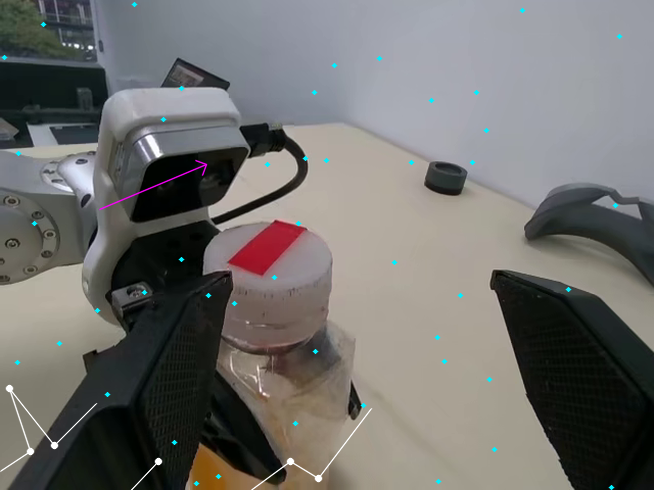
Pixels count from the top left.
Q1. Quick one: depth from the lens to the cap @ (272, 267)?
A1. 124 millimeters

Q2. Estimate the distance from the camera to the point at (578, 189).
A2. 515 millimeters

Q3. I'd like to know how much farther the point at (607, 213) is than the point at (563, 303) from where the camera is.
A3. 439 millimeters

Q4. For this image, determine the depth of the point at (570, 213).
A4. 531 millimeters

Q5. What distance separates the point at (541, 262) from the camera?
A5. 512 millimeters

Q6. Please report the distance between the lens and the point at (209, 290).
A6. 89 millimeters

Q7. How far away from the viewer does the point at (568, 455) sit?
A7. 73 millimeters

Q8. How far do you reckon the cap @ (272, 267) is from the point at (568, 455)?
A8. 85 millimeters

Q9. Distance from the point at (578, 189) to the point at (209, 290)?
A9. 562 millimeters

